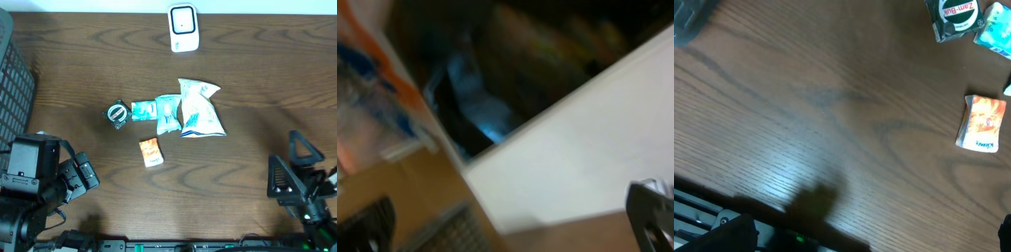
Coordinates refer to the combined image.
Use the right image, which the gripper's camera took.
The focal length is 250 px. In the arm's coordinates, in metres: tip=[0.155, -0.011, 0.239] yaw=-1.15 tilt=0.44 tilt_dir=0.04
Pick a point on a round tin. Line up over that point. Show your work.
Round tin: at (956, 16)
Going straight down, the gripper lands at: (843, 155)
Gap right in the image: about 0.144 m
Gap up in the image: about 0.185 m
Image right, in the arm's axes = (cos(yaw), sin(yaw)) = (cos(-1.15), sin(-1.15)) = (0.408, -0.913)
Image up, in the arm's axes = (-sin(yaw), cos(yaw)) = (0.913, 0.408)
Move = gap right * image right + gap up * image up = 0.144 * (0.408, -0.913) + 0.185 * (0.913, 0.408) = (0.228, -0.056) m
Target = tip + move = (0.155, -0.011) + (0.228, -0.056) = (0.383, -0.067) m
Length of the move = sqrt(0.228^2 + (-0.056)^2) = 0.235 m
Lined up to begin with (within 0.02 m)? 0.235 >= 0.02, so no
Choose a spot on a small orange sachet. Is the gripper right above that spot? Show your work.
Small orange sachet: at (983, 123)
Going straight down, the gripper lands at: (843, 155)
Gap right in the image: about 0.182 m
Gap up in the image: about 0.045 m
Image right, in the arm's axes = (cos(yaw), sin(yaw)) = (cos(-1.15), sin(-1.15)) = (0.408, -0.913)
Image up, in the arm's axes = (-sin(yaw), cos(yaw)) = (0.913, 0.408)
Move = gap right * image right + gap up * image up = 0.182 * (0.408, -0.913) + 0.045 * (0.913, 0.408) = (0.115, -0.148) m
Target = tip + move = (0.155, -0.011) + (0.115, -0.148) = (0.270, -0.159) m
Length of the move = sqrt(0.115^2 + (-0.148)^2) = 0.187 m
Lined up (within 0.02 m)? 0.187 >= 0.02, so no
